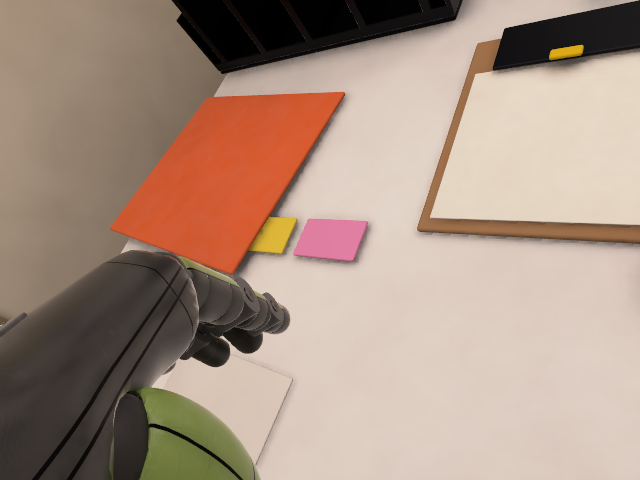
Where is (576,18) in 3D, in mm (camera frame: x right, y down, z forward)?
(322, -278, 589)

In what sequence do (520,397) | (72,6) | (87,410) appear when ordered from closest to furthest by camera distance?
(87,410), (520,397), (72,6)

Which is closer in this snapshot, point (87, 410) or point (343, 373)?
point (87, 410)

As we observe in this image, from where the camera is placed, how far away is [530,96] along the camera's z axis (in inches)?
22.52

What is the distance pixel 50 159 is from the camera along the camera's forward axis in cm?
149.2

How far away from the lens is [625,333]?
0.399 meters

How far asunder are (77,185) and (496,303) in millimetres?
1492

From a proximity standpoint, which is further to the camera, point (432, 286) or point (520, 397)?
point (432, 286)

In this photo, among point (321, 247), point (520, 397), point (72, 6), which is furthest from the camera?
point (72, 6)

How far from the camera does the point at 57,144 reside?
59.30 inches

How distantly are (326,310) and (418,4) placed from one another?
0.564 metres

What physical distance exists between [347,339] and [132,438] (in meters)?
0.462

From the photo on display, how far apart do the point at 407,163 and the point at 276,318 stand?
1.562ft

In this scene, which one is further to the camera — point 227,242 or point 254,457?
point 227,242

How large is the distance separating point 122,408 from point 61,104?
1.692 m

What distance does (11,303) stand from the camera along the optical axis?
143.0 cm

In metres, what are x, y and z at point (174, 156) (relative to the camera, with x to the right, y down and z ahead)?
(-0.299, -0.171, 0.964)

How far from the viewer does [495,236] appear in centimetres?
51.0

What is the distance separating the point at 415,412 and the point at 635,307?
21.6 cm

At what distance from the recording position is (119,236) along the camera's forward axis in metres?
1.691

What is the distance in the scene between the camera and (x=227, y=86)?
1.038 m

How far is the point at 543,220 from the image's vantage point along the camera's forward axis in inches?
18.85

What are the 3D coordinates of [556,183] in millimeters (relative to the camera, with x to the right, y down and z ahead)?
(248, -59, 493)
